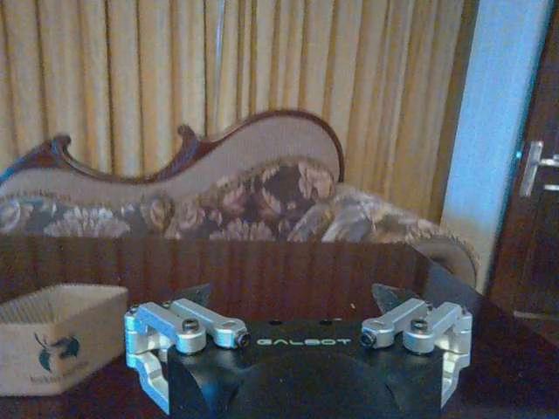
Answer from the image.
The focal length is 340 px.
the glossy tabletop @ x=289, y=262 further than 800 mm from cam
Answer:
no
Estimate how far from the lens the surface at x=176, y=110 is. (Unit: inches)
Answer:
82.4
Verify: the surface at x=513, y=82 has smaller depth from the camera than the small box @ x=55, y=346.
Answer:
no
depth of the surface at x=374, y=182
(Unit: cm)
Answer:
243.6
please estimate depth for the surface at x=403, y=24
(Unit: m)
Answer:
2.176
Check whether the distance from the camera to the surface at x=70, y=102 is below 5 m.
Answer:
yes
